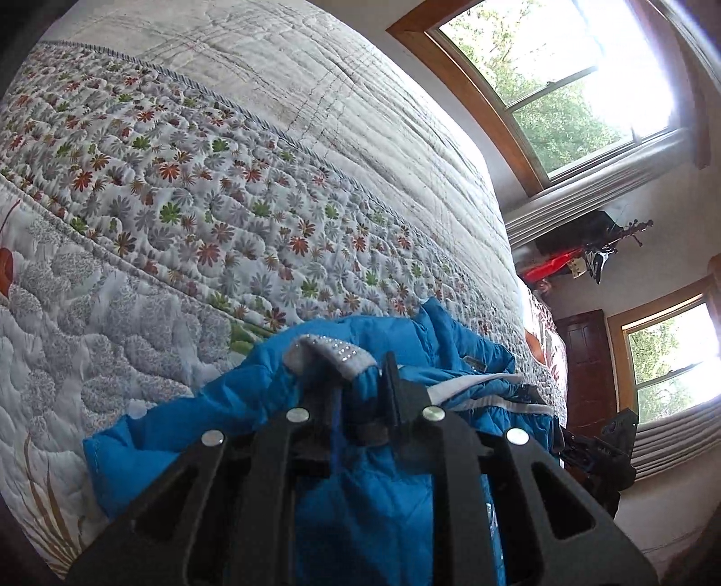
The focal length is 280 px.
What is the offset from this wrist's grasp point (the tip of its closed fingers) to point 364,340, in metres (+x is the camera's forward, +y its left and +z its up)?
(0.031, -0.002, 0.009)

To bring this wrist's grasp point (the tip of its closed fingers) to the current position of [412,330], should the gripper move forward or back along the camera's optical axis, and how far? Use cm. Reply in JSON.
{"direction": "forward", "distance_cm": 6.4}

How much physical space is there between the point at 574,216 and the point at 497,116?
3.024 feet

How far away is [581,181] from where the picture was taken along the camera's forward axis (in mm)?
1303

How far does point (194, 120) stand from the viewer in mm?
146

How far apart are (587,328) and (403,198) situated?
8.464 ft

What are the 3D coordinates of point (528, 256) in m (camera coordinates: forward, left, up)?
(2.040, -1.422, 0.343)

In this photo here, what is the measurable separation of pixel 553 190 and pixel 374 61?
5.481 feet

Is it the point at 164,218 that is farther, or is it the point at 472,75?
the point at 472,75

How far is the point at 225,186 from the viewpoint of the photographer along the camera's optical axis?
0.502 ft

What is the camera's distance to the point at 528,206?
1.612 metres

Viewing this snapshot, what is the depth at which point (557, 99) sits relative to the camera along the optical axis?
1049mm

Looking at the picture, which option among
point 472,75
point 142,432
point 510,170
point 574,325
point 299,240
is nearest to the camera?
point 142,432

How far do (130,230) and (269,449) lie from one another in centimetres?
13.3

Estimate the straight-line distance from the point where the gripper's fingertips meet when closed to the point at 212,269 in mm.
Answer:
96

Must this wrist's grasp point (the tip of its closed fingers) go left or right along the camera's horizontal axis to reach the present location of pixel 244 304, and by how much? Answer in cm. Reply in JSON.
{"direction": "left", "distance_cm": 6.5}

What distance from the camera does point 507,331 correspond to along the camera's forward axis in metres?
0.389

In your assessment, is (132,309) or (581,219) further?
(581,219)

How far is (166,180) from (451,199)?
15.62 inches

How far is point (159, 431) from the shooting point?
0.257 feet

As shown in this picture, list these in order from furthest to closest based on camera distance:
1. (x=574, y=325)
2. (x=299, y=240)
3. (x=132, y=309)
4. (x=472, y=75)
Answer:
(x=574, y=325) > (x=472, y=75) > (x=299, y=240) > (x=132, y=309)

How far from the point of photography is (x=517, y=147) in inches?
53.96

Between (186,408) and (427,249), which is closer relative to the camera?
(186,408)

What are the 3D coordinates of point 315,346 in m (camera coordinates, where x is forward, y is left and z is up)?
(0.103, 0.018, -0.019)

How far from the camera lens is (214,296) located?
134 mm

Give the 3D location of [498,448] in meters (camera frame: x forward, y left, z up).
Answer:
(0.062, -0.038, -0.042)

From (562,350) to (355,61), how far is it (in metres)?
2.333
